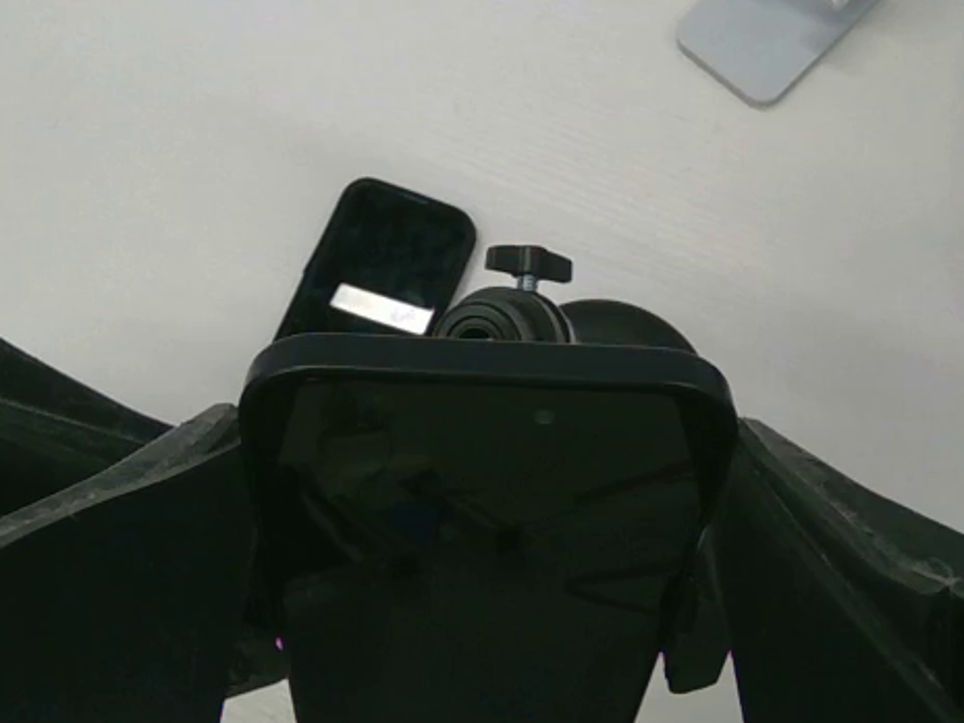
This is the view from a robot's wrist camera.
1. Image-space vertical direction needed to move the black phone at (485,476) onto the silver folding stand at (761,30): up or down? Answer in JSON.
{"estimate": "up"}
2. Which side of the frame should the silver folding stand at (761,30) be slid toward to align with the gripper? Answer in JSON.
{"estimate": "left"}
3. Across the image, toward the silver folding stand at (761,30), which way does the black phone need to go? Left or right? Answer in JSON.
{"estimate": "right"}
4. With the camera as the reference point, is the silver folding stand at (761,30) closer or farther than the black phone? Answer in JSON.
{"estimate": "farther"}
